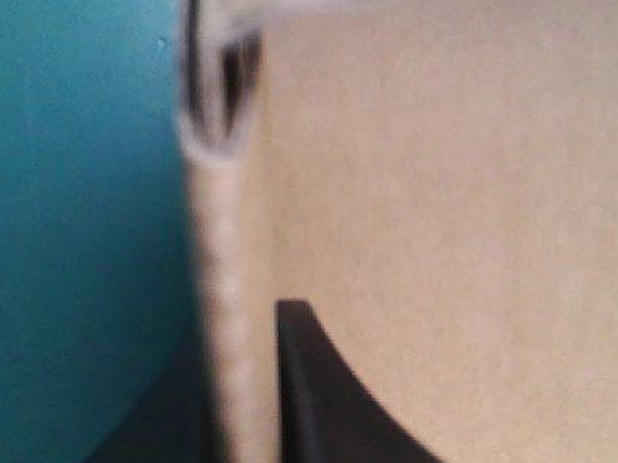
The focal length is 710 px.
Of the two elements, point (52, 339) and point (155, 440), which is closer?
point (155, 440)

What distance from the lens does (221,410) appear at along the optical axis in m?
0.086

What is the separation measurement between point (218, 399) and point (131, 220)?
133 mm

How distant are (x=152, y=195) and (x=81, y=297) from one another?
3.8 cm

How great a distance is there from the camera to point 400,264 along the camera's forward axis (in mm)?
206

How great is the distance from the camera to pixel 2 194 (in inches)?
8.09

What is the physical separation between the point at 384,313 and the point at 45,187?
107 millimetres

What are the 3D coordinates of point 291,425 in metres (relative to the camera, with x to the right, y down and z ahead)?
(-0.002, 0.023, 0.088)

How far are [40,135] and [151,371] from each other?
0.079 metres

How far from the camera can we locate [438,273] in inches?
8.18

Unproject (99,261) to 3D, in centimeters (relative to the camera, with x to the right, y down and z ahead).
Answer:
(-6.3, 0.9, 21.2)

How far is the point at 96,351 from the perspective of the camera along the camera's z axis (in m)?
0.216

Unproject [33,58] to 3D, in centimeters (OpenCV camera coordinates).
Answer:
(-8.1, -5.1, 20.1)

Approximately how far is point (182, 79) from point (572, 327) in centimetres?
13.4

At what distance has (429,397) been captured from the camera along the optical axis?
217 millimetres

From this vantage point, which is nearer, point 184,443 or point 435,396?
point 184,443

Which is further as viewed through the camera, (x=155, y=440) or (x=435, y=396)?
(x=435, y=396)

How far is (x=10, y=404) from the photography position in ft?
0.705

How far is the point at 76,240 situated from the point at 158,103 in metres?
0.048

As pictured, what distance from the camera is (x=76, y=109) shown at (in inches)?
8.06

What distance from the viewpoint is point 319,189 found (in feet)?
0.650
